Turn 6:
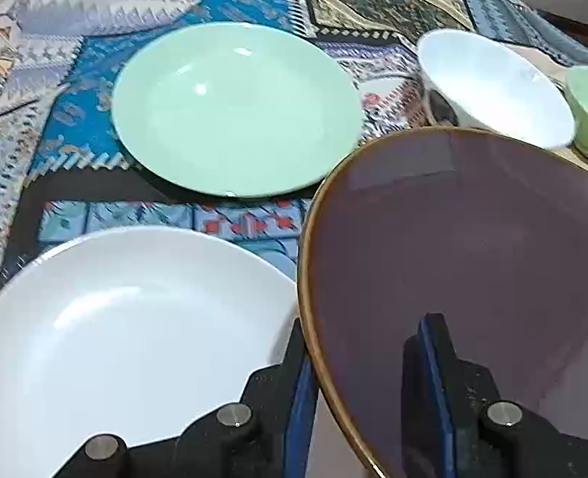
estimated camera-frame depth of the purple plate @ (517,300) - 146 mm
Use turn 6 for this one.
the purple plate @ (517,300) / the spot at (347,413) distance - 85 mm
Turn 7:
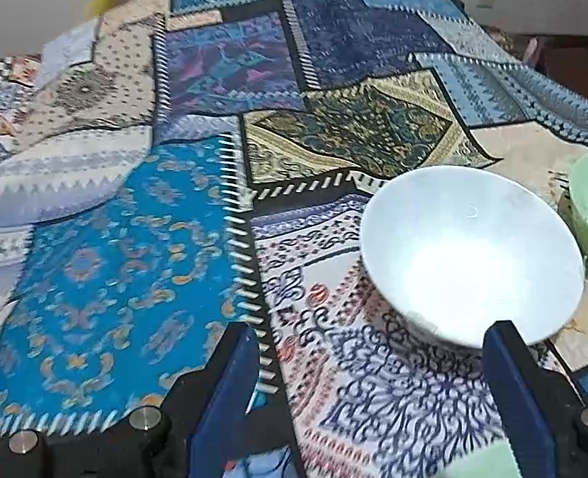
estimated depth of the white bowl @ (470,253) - 302 mm
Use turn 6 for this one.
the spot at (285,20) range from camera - 391 mm
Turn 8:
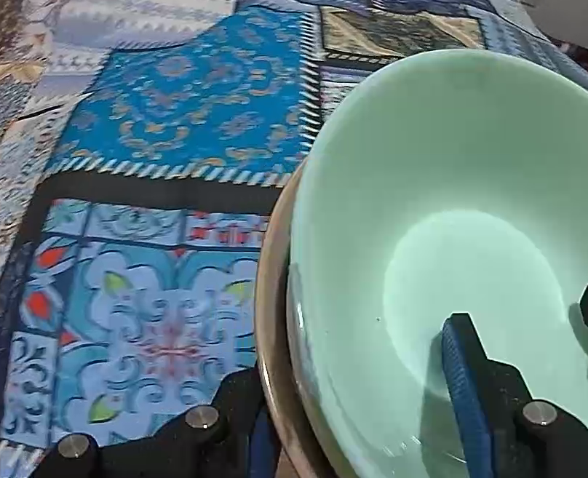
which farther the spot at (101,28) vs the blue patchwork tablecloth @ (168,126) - the spot at (101,28)
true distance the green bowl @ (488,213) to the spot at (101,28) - 523 mm
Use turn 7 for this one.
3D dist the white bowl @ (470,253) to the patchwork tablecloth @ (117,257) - 262 mm
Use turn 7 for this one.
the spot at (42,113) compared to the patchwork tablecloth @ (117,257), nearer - the patchwork tablecloth @ (117,257)
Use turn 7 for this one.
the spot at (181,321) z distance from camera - 291 mm
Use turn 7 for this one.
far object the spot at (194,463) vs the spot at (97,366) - the spot at (97,366)
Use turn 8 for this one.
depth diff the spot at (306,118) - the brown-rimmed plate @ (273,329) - 274 mm
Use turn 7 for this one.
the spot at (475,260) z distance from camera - 299 mm
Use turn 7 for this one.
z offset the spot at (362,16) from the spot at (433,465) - 381 mm
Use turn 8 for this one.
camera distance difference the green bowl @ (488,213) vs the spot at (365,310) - 24 mm
